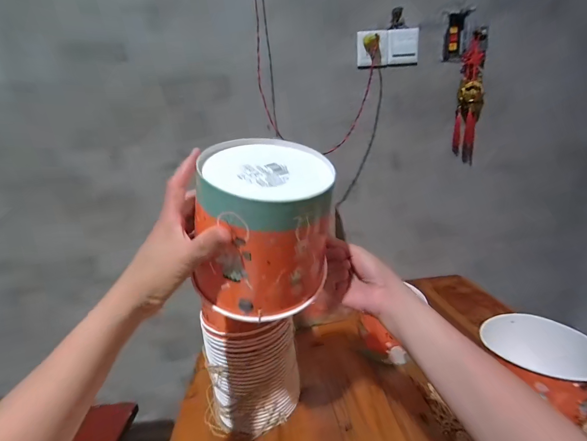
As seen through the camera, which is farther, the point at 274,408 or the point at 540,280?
the point at 540,280

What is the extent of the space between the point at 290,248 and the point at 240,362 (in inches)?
12.09

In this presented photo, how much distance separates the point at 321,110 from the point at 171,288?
74.7cm

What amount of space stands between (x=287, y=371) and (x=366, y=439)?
0.166 metres

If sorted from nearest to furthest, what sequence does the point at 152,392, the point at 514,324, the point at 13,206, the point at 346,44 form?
the point at 514,324 → the point at 346,44 → the point at 13,206 → the point at 152,392

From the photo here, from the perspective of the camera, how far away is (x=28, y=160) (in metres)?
0.893

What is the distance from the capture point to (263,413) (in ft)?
1.593

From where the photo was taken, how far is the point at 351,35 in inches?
29.39

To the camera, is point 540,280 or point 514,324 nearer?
point 514,324

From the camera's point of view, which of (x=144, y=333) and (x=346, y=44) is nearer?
(x=346, y=44)

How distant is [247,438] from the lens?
484 mm

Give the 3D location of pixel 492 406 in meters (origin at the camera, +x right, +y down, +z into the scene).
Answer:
(0.182, 0.170, 0.255)

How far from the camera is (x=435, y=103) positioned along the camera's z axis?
83.5cm

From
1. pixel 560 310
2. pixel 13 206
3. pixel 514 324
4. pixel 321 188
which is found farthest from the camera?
pixel 560 310

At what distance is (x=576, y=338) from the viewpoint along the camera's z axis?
463 millimetres

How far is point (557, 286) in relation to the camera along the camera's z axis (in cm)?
108.2

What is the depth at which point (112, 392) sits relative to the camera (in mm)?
972

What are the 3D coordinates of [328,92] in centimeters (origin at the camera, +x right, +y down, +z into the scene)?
(10.5, -38.1, 82.5)

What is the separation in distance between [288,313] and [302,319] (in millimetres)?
494

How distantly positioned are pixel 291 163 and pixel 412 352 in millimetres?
242

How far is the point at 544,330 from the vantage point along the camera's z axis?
49.8cm

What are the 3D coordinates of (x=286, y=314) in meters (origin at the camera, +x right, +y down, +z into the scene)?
(-0.007, 0.099, 0.293)

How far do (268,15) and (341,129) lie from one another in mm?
356
